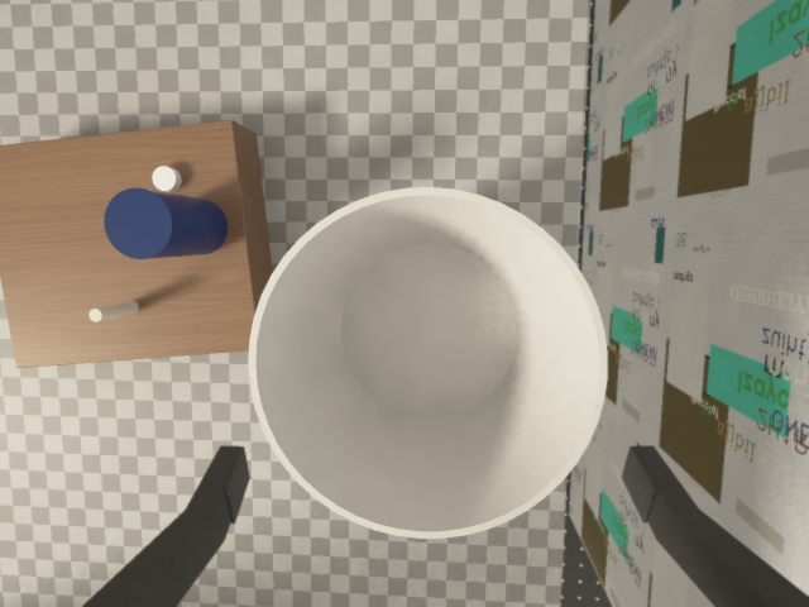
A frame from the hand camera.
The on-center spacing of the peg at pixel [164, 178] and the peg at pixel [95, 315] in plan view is 7.4 centimeters.
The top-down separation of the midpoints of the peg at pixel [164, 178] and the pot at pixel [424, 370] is 16.5 centimeters.
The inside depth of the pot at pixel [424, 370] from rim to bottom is 9.2 centimeters.
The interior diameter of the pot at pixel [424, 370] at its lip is 14.8 centimeters.
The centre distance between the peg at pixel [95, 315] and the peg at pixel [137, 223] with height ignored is 6.0 centimeters.
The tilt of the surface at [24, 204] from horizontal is 0 degrees.
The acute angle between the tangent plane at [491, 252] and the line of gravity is 15 degrees.
